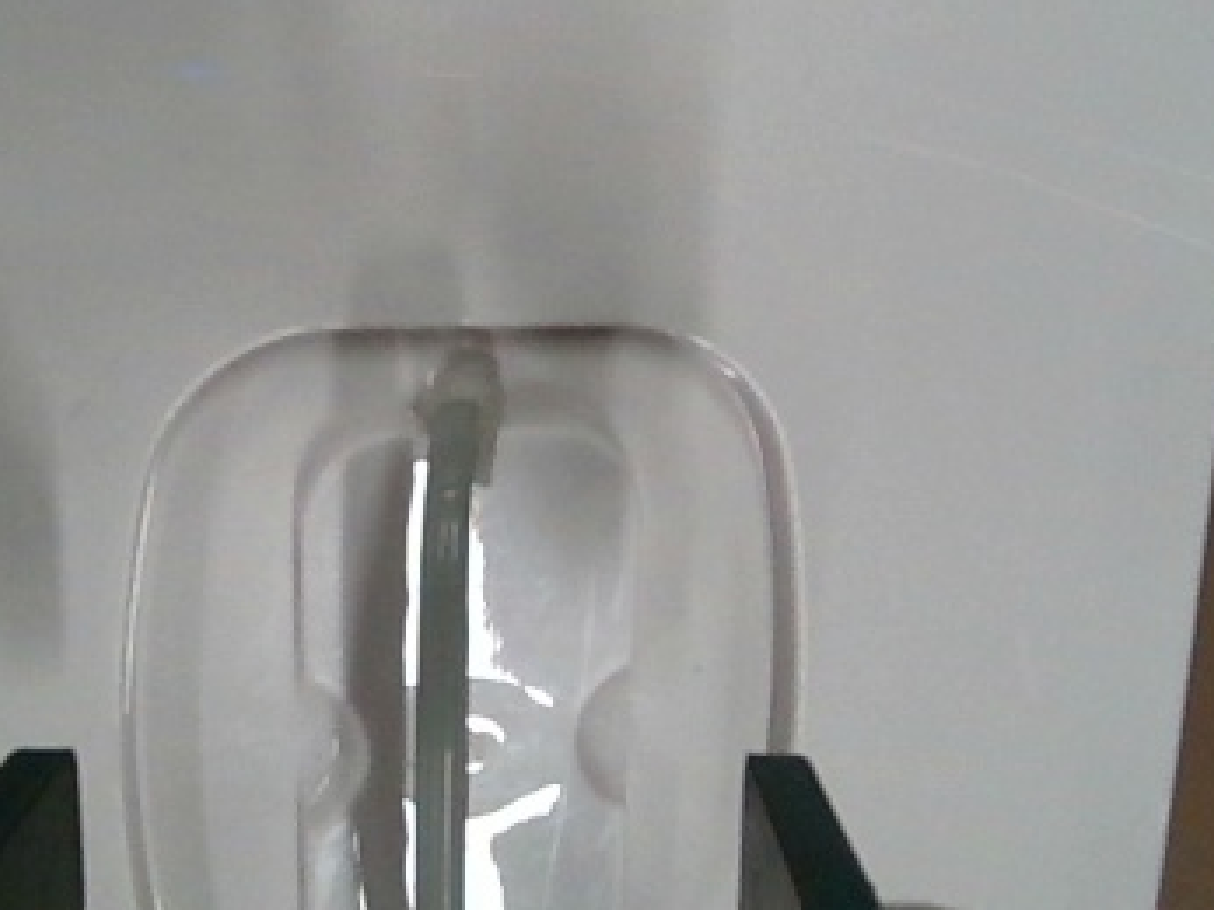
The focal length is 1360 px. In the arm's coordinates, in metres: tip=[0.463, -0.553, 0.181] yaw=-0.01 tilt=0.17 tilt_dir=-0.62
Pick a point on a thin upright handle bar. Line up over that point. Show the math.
Thin upright handle bar: at (449, 740)
Going straight down, the gripper lands at: (390, 720)
Offset right in the image ~ 0.009 m
Offset up in the image ~ -0.004 m
Image right, in the arm's axes = (cos(yaw), sin(yaw)) = (cos(-0.01), sin(-0.01)) = (1.000, -0.010)
Image up, in the arm's axes = (-sin(yaw), cos(yaw)) = (0.010, 1.000)
Move = offset right * image right + offset up * image up = 0.009 * (1.000, -0.010) + (-0.004) * (0.010, 1.000) = (0.009, -0.004) m
New position = tip + move = (0.463, -0.553) + (0.009, -0.004) = (0.472, -0.557) m
Length of the move = sqrt(0.009**2 + (-0.004)**2) = 0.010 m
Already lined up (within 0.02 m)? 0.010 < 0.02, so yes
